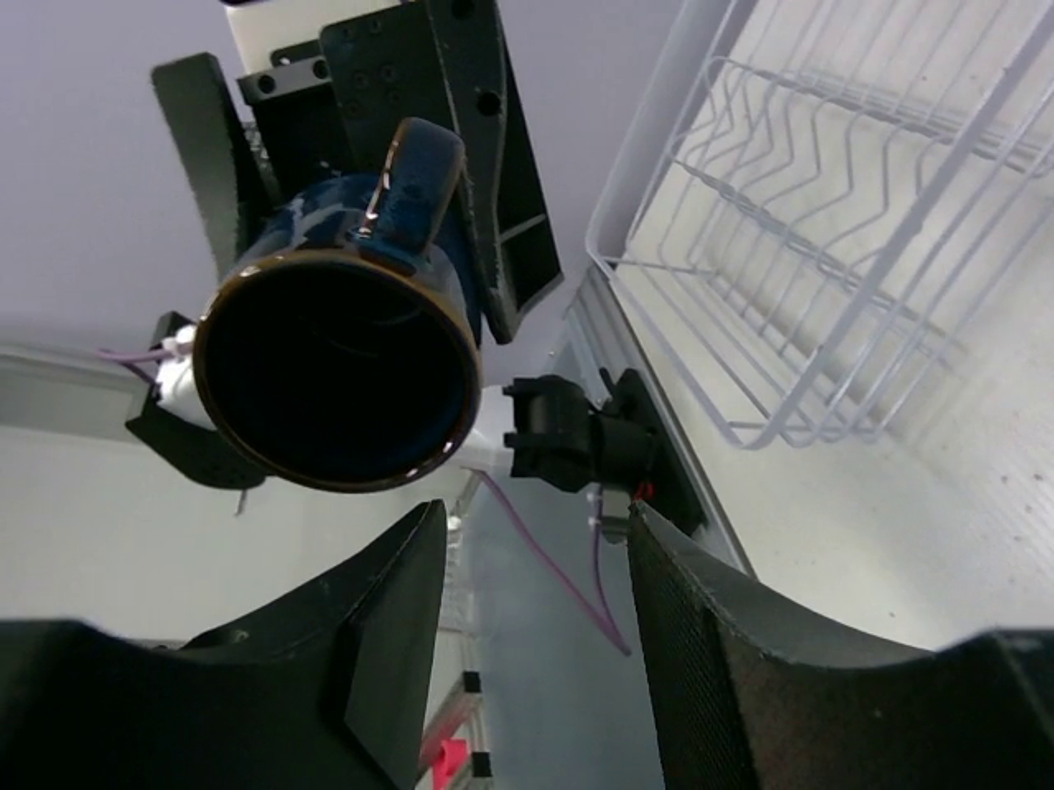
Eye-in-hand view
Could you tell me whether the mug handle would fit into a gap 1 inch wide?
Yes.

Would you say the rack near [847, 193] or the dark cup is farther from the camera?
The rack.

